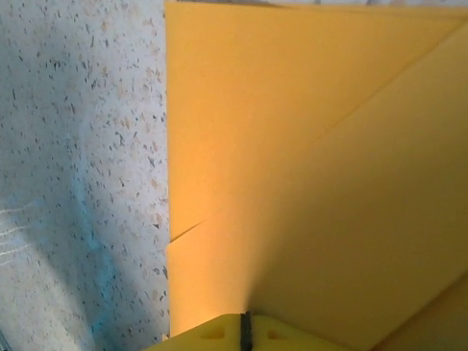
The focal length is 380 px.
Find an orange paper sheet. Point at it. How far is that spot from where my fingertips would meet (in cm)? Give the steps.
Where the fingertips would meet: at (247, 334), depth ~ 9.3 cm
Orange paper sheet: at (354, 151), depth ~ 6.1 cm
Ahead = object depth - fingertip depth = 6.1 - 9.3 = -3.2 cm
Right of the fingertips ~ 1.7 cm
Down from the fingertips ~ -4.2 cm
Distance = sqrt(ahead**2 + right**2 + down**2) = sqrt((-3.2)**2 + 1.7**2 + (-4.2)**2) = 5.5 cm
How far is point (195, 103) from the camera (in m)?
0.086
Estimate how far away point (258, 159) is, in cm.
7.6
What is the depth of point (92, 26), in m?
0.115
